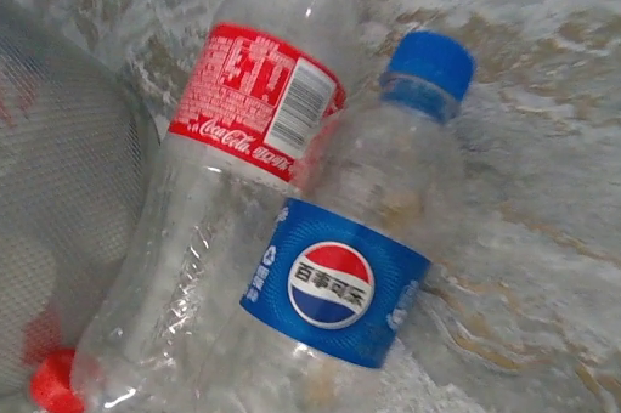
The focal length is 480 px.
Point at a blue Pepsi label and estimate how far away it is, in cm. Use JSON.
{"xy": [334, 284], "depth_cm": 14.7}
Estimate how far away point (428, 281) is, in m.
0.19
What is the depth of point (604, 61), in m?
0.18
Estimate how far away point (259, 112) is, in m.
0.17
